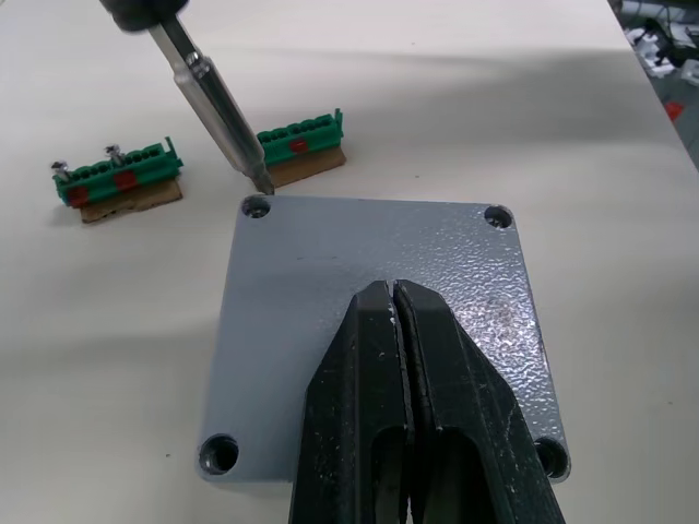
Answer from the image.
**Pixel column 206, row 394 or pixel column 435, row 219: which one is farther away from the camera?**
Pixel column 435, row 219.

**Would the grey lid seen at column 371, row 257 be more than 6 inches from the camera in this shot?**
No.

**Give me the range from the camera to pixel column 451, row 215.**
4.5 inches.

